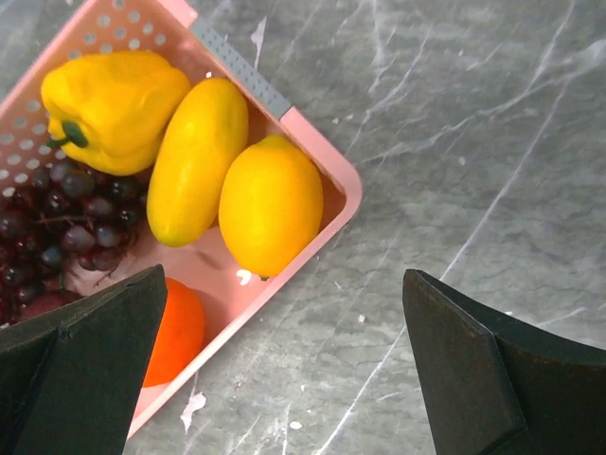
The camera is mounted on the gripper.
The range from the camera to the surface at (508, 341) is 7.9 cm.
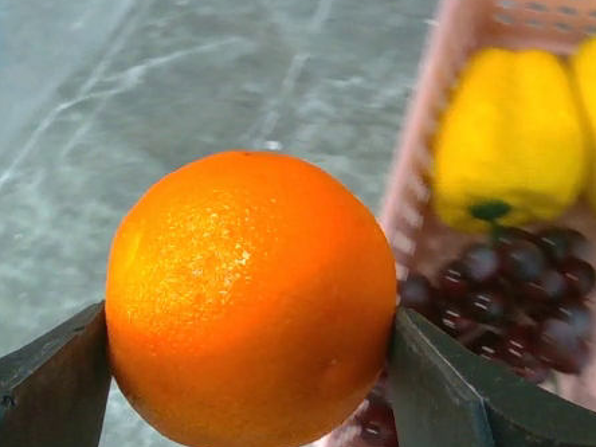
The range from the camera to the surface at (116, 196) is 40.9 cm.
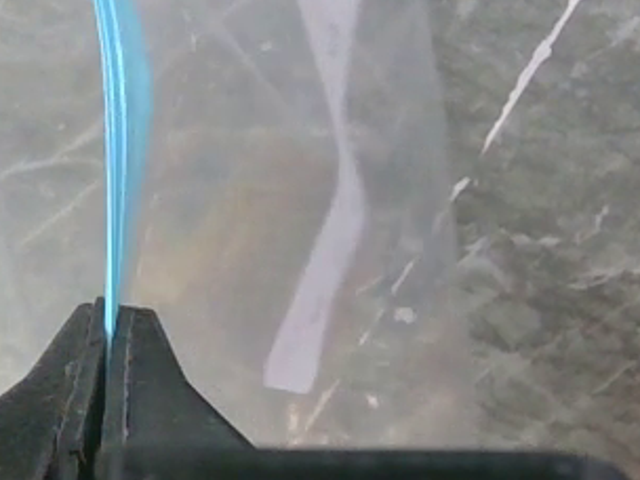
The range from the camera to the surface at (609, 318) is 38.9 cm.
